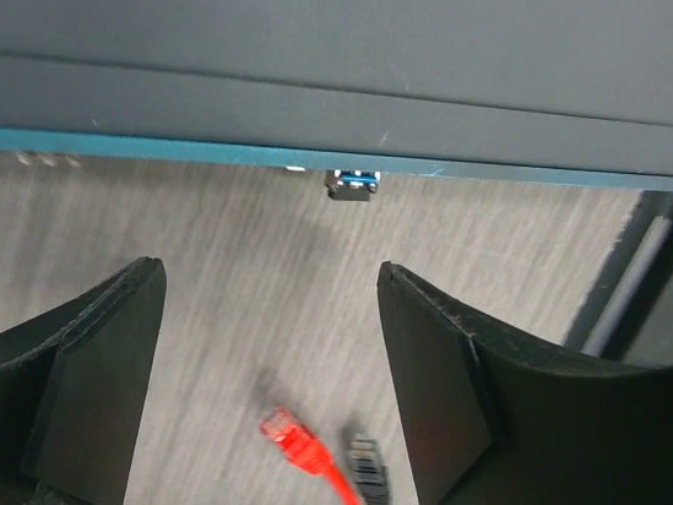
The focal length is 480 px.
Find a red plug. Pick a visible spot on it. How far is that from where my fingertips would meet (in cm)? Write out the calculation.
Where the fingertips would meet: pixel (271, 272), depth: about 14.9 cm
Red plug: pixel (300, 446), depth: about 18.5 cm
Ahead = object depth - fingertip depth = 18.5 - 14.9 = 3.6 cm
Right of the fingertips: about 1.1 cm
Down from the fingertips: about 7.2 cm
Distance = sqrt(ahead^2 + right^2 + down^2) = sqrt(3.6^2 + 1.1^2 + 7.2^2) = 8.1 cm
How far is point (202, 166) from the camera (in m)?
0.162
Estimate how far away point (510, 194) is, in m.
0.194
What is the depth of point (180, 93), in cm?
11.3
